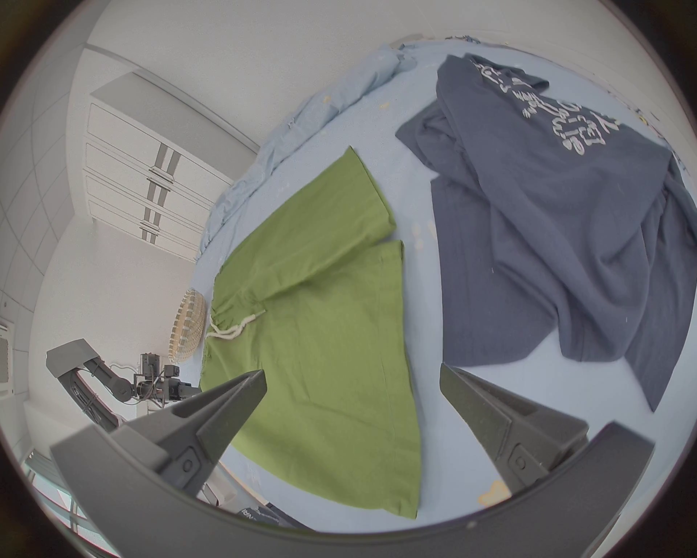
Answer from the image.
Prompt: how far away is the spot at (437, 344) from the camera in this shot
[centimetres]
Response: Estimated at 13.6 centimetres.

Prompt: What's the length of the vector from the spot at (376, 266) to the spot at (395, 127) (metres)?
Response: Somewhere around 0.283 metres.

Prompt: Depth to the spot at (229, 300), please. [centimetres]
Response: It's about 32.8 centimetres away.

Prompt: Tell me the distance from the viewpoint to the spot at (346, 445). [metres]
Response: Depth: 0.136 metres.

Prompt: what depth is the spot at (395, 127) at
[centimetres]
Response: I'd say 27.5 centimetres.

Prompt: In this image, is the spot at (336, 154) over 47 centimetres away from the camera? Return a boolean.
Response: False

